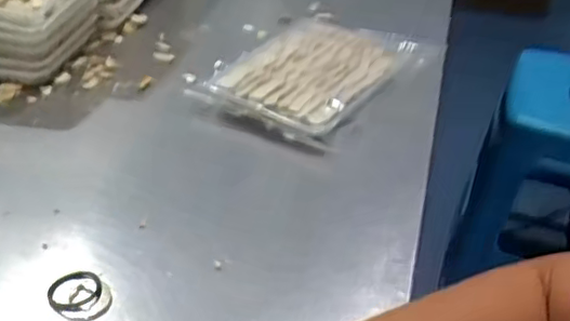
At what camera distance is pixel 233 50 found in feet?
3.017

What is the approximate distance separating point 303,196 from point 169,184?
5.05 inches

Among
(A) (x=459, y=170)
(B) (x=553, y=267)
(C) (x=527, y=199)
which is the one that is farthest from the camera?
(C) (x=527, y=199)

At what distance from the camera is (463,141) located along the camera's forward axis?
4.928 ft

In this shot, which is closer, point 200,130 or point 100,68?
point 200,130

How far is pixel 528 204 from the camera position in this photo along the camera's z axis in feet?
5.498

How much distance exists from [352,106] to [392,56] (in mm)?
129

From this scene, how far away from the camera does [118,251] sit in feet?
1.812

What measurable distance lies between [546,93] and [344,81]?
779mm

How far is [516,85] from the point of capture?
1418 mm

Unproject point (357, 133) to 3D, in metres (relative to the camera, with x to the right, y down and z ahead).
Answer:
(0.076, -0.028, 0.694)

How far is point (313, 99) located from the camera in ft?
2.353

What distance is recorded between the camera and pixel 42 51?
75.2cm

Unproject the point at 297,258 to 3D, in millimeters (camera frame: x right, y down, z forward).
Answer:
(11, 84, 564)

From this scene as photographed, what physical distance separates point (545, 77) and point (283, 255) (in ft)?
3.326

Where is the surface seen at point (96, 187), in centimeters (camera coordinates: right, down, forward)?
(-18.2, 2.6, 63.0)

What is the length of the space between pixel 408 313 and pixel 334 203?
0.258 metres

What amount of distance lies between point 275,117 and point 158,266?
8.74 inches

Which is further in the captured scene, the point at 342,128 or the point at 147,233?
the point at 342,128

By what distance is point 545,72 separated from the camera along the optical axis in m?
1.383

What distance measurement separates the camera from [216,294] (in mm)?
530

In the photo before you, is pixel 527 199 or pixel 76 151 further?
pixel 527 199

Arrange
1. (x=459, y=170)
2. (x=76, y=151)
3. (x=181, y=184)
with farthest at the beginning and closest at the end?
1. (x=459, y=170)
2. (x=76, y=151)
3. (x=181, y=184)
